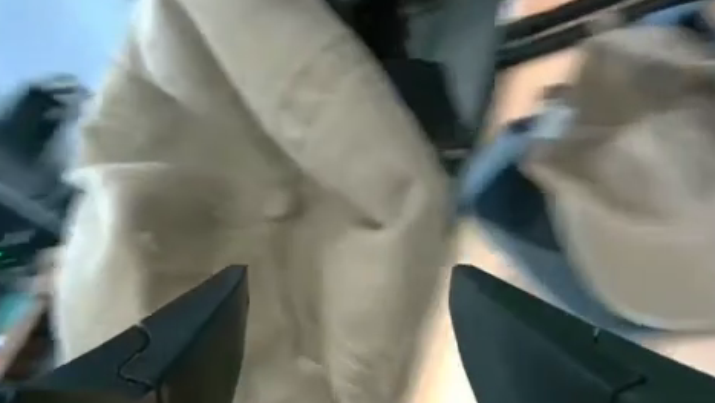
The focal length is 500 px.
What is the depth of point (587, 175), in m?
0.480
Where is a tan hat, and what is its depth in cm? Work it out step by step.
Pixel: (660, 167)
Edge pixels: (656, 26), (656, 327)
Apparent size = 327 - 26 = 301 px
True size ~ 25.5 cm
Depth = focal length * true size / apparent size = 500 * 25.5 / 301 = 42.4 cm
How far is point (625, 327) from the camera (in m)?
0.423
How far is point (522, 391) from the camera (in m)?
0.077
